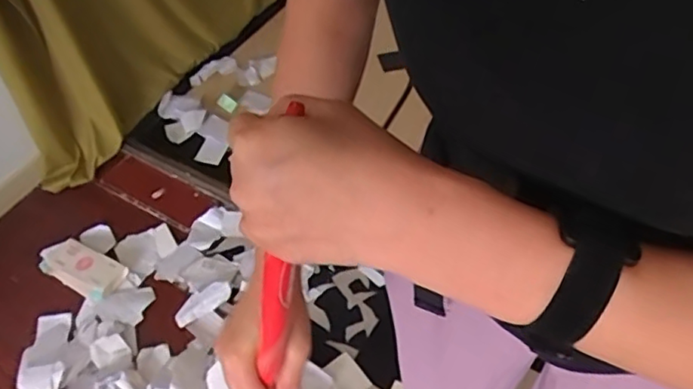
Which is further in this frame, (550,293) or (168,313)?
(168,313)

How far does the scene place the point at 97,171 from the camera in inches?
70.50

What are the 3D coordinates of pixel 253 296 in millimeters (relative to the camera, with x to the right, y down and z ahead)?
(-76, 84, 492)

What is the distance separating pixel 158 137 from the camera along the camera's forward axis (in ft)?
6.136

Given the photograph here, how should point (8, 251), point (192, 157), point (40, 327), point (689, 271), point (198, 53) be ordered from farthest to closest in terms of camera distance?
point (198, 53) → point (192, 157) → point (8, 251) → point (40, 327) → point (689, 271)

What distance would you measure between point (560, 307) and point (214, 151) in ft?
5.418

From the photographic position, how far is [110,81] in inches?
69.42

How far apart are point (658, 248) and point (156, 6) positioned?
5.935ft

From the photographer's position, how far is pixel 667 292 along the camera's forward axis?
0.255 metres

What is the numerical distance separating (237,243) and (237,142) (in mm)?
1332

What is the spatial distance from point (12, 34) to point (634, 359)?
1.627 m

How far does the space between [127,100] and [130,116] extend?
0.052 metres

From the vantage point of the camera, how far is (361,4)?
1.620 ft

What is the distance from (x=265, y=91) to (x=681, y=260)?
5.866 ft

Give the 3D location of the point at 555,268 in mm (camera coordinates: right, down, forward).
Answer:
(89, 31, 256)

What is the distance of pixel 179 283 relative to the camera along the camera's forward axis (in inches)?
60.09

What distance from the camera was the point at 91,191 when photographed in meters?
1.754

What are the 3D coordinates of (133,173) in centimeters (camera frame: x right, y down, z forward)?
(-63.0, -6.4, 177.9)

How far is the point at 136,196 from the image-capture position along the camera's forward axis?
1.733 metres

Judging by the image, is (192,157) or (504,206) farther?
(192,157)

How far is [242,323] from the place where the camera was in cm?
48.6

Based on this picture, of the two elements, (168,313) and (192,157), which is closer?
(168,313)

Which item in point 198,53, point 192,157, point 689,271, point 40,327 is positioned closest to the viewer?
point 689,271
